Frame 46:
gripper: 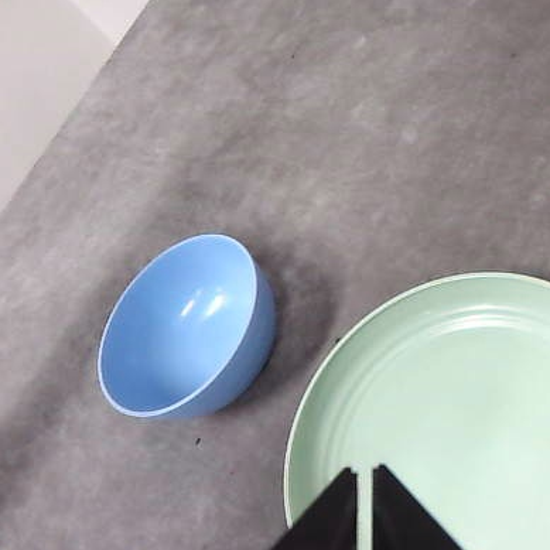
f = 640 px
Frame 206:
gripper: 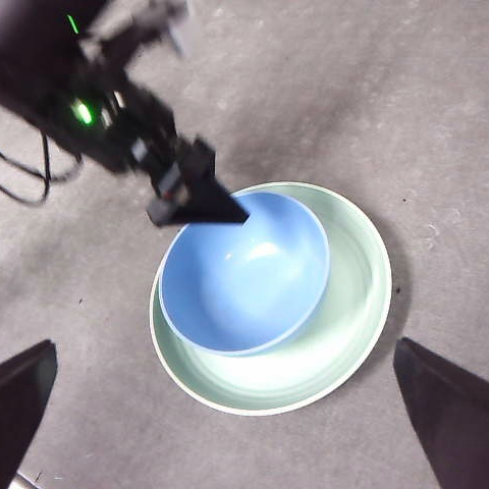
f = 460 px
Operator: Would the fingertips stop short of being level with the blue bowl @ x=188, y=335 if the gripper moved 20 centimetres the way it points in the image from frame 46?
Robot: yep
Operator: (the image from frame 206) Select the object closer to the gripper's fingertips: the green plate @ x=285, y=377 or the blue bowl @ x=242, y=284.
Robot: green plate
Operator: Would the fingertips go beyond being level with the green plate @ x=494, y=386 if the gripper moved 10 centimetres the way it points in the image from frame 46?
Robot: nope
